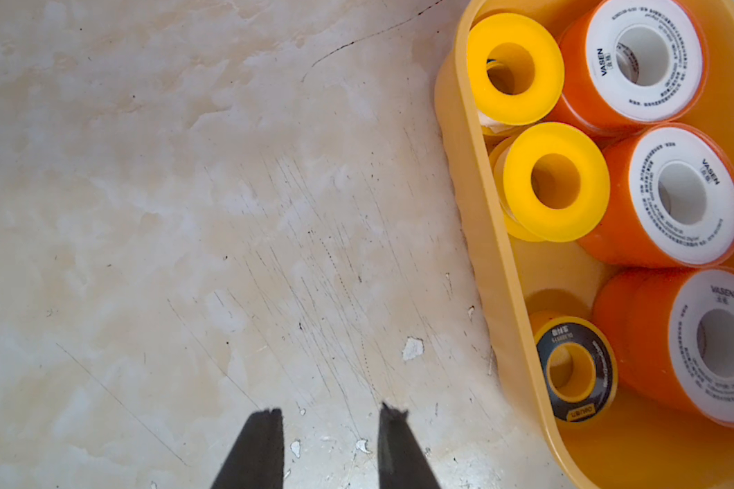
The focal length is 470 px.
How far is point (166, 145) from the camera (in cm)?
26.1
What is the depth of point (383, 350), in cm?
25.8
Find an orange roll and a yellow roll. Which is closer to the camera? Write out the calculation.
Orange roll: at (672, 223), depth ≈ 23.0 cm
Yellow roll: at (515, 61), depth ≈ 25.3 cm
Compare the depths: 23.0 < 25.3
Closer to the camera: orange roll
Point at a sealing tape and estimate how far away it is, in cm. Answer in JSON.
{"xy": [575, 353], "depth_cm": 25.1}
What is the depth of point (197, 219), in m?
0.257
